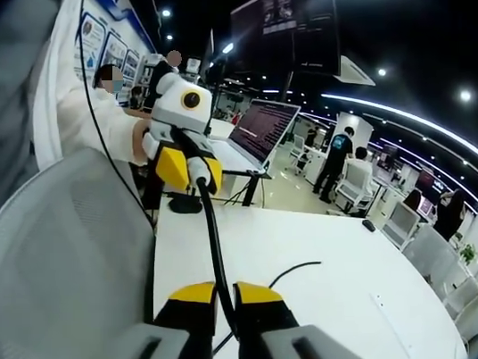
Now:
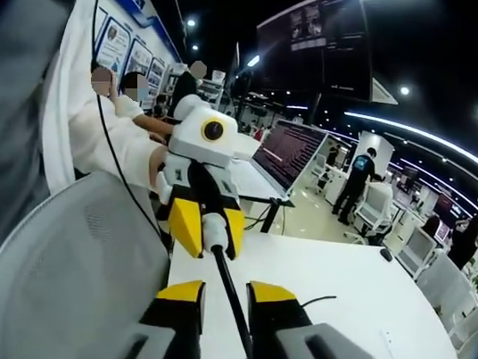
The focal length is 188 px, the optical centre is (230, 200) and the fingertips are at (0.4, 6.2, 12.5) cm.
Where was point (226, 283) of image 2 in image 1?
[210, 222]
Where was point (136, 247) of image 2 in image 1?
[123, 222]
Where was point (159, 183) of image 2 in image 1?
[146, 143]
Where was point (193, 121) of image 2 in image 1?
[173, 93]
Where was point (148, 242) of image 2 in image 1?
[133, 217]
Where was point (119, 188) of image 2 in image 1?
[105, 163]
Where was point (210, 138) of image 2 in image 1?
[188, 107]
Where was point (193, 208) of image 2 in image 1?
[179, 154]
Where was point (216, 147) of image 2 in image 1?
[193, 114]
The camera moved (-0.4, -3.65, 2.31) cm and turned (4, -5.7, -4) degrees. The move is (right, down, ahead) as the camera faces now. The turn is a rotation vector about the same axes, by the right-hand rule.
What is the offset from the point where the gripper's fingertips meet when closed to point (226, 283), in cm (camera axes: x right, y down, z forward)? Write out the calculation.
Same point in image 1: (210, 222)
Lens distortion: too large to triangulate
Depth by eye: about 11.4 cm
Right of the camera: about -0.2 cm
Down from the camera: about 5.4 cm
From the fingertips = (right, down, depth) - fingertips = (-0.2, 5.4, 11.4) - (0.4, 6.2, 12.5) = (-0.6, -0.8, -1.1) cm
If I closed now, would that point be between the fingertips? yes
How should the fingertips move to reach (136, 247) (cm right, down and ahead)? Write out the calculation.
Same point in image 1: (123, 222)
Lens distortion: too large to triangulate
Depth by eye: about 28.9 cm
Right of the camera: about -16.1 cm
Down from the camera: about 8.2 cm
From the fingertips = (right, down, depth) - fingertips = (-16.1, 8.2, 28.9) - (0.4, 6.2, 12.5) = (-16.5, 2.0, 16.4) cm
If I closed now, would that point be between the fingertips? no
